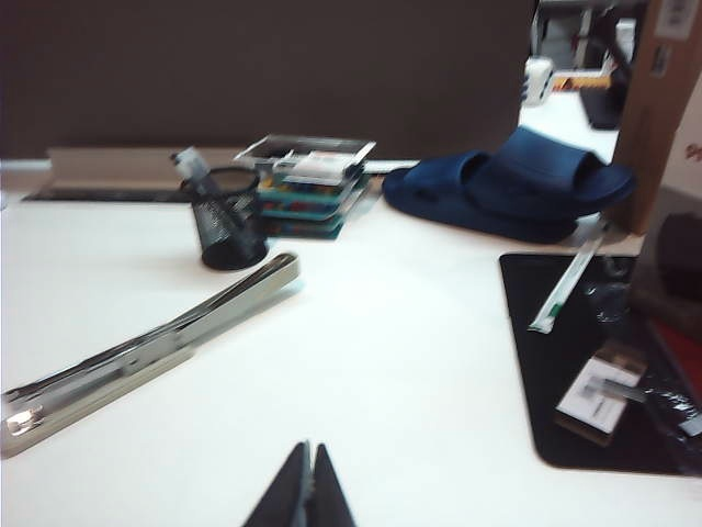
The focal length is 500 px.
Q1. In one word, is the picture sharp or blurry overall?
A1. Blurry

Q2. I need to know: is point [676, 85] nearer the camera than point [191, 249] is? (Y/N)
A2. Y

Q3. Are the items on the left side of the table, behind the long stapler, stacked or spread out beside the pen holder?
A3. Stacked in a pile

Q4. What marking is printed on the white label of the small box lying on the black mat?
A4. A barcode

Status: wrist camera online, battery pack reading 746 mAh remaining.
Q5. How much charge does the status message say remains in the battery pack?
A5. 746 mAh

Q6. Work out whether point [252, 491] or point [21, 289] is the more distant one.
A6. Point [21, 289], I'd say.

